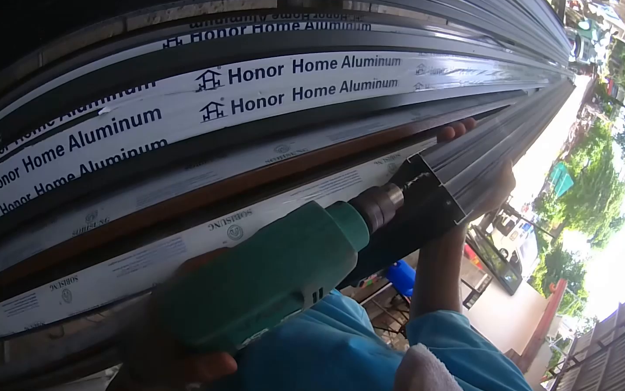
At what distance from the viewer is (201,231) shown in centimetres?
23.5

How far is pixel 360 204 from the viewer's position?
20.6 cm

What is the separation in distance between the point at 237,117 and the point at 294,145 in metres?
0.078

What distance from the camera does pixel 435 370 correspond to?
13.9 centimetres

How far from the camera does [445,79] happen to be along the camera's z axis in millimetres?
311

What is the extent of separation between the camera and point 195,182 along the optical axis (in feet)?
0.716

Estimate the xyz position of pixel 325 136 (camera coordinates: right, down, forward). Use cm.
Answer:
(1.4, -6.1, 27.7)

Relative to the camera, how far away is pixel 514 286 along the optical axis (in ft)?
12.982

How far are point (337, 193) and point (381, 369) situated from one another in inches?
7.28

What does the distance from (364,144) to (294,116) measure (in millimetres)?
87

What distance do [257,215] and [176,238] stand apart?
3.23 inches

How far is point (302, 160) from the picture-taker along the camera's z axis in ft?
0.837

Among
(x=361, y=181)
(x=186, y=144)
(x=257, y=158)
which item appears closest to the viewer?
(x=186, y=144)

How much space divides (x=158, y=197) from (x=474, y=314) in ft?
14.617

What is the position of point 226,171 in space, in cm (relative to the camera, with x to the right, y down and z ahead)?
(-7.6, -2.1, 23.1)

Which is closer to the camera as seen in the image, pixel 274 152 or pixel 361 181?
pixel 274 152

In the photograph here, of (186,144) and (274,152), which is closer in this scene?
(186,144)

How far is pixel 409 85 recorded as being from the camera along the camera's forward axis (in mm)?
281

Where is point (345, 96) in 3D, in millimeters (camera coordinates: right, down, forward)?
(30, -95, 245)

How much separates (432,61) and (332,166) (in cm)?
18.3

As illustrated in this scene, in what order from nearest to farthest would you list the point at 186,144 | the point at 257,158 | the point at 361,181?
the point at 186,144 < the point at 257,158 < the point at 361,181

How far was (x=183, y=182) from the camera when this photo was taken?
21.7cm
